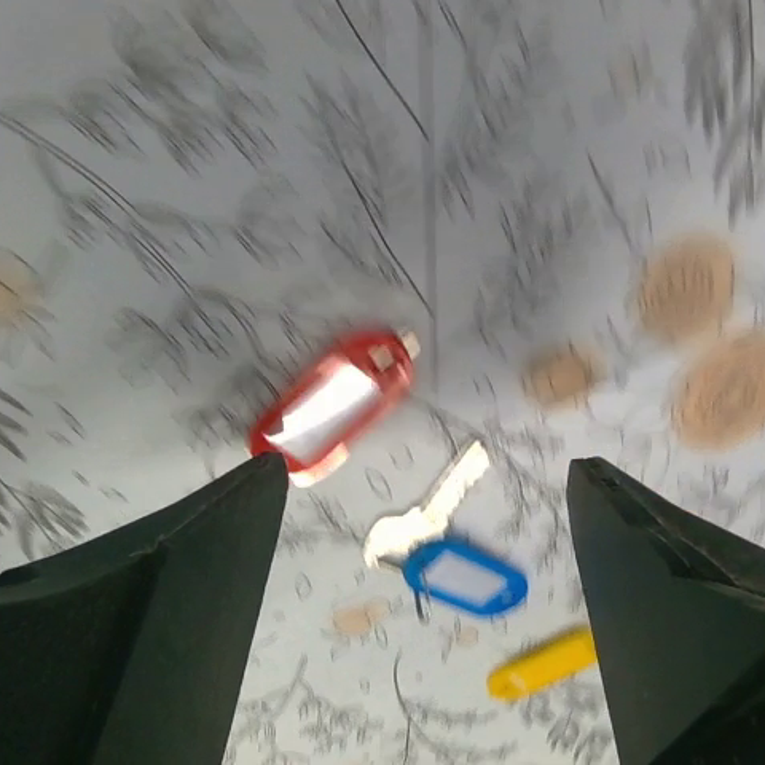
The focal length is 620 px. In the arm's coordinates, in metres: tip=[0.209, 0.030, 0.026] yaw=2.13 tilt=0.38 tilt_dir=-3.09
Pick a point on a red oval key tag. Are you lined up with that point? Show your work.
Red oval key tag: at (362, 375)
Going straight down, the gripper lands at: (410, 422)
Gap right in the picture ~ -0.012 m
Gap up in the picture ~ 0.016 m
Picture right, in the arm's axes = (cos(yaw), sin(yaw)) = (cos(2.13), sin(2.13)) = (-0.531, 0.848)
Picture up, in the arm's axes = (-sin(yaw), cos(yaw)) = (-0.848, -0.531)
Move = gap right * picture right + gap up * picture up = -0.012 * (-0.531, 0.848) + 0.016 * (-0.848, -0.531) = (-0.007, -0.019) m
Goal = tip + move = (0.209, 0.030) + (-0.007, -0.019) = (0.202, 0.011) m
Distance to move = sqrt((-0.007)**2 + (-0.019)**2) = 0.02025 m
Lined up (within 0.02 m)? 0.02025 >= 0.02, so no
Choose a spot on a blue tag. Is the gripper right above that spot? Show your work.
Blue tag: at (451, 572)
Going straight down, the gripper lands at: (410, 422)
Gap right in the picture ~ 0.012 m
Gap up in the picture ~ -0.057 m
Picture right, in the arm's axes = (cos(yaw), sin(yaw)) = (cos(2.13), sin(2.13)) = (-0.531, 0.848)
Picture up, in the arm's axes = (-sin(yaw), cos(yaw)) = (-0.848, -0.531)
Move = gap right * picture right + gap up * picture up = 0.012 * (-0.531, 0.848) + (-0.057) * (-0.848, -0.531) = (0.042, 0.040) m
Goal = tip + move = (0.209, 0.030) + (0.042, 0.040) = (0.251, 0.070) m
Distance to move = sqrt(0.042**2 + 0.040**2) = 0.058 m
Lined up (within 0.02 m)? 0.058 >= 0.02, so no
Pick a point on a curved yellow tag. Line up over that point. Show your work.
Curved yellow tag: at (568, 654)
Going straight down, the gripper lands at: (410, 422)
Gap right in the picture ~ 0.056 m
Gap up in the picture ~ -0.108 m
Picture right, in the arm's axes = (cos(yaw), sin(yaw)) = (cos(2.13), sin(2.13)) = (-0.531, 0.848)
Picture up, in the arm's axes = (-sin(yaw), cos(yaw)) = (-0.848, -0.531)
Move = gap right * picture right + gap up * picture up = 0.056 * (-0.531, 0.848) + (-0.108) * (-0.848, -0.531) = (0.062, 0.105) m
Goal = tip + move = (0.209, 0.030) + (0.062, 0.105) = (0.271, 0.135) m
Distance to move = sqrt(0.062**2 + 0.105**2) = 0.122 m
Lined up already (within 0.02 m)? 0.122 >= 0.02, so no
